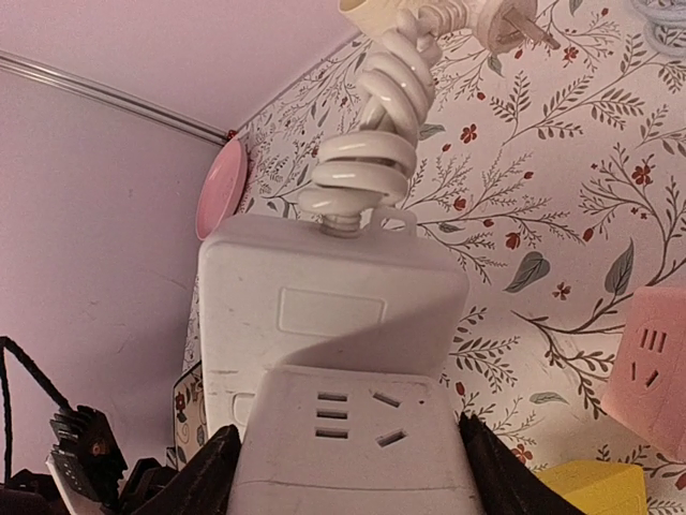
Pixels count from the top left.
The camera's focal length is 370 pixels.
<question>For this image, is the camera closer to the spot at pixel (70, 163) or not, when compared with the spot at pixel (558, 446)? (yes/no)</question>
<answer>No.</answer>
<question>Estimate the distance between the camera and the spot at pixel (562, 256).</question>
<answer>About 7.7 in.</answer>
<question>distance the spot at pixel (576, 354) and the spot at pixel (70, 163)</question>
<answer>About 34.0 in.</answer>
